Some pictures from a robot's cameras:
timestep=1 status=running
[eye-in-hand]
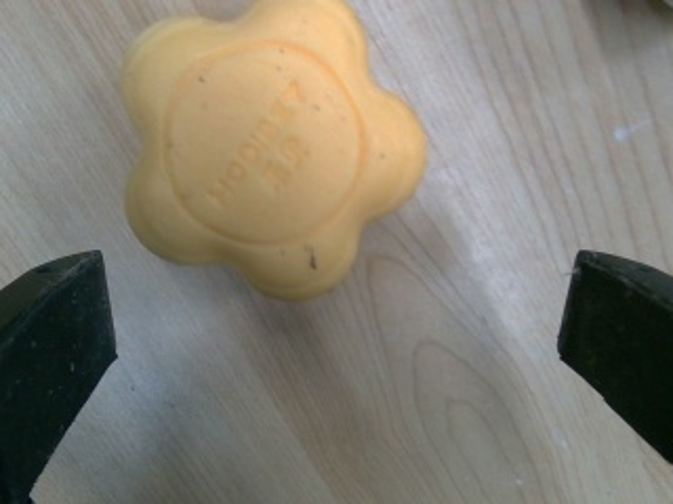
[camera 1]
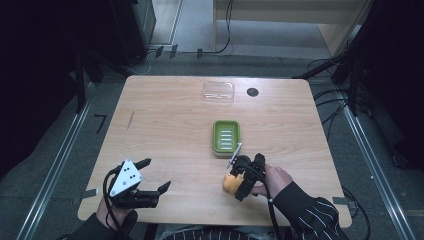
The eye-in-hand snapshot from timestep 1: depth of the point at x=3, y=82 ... 4.3 in
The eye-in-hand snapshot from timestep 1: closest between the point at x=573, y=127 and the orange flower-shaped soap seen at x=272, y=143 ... the orange flower-shaped soap seen at x=272, y=143
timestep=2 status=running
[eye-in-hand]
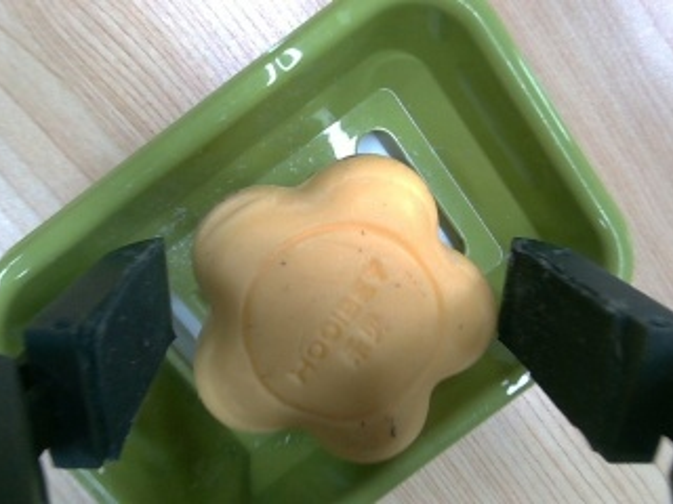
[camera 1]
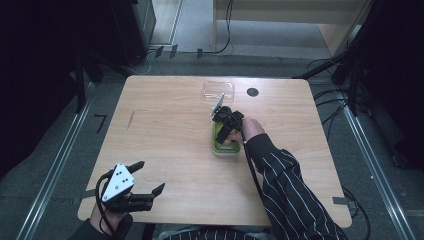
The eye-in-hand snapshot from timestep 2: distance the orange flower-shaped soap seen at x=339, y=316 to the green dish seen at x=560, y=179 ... 2.1 in
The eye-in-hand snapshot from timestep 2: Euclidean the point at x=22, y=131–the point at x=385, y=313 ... 4.2 in
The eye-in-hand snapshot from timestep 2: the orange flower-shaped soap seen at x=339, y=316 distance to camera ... 2.9 in
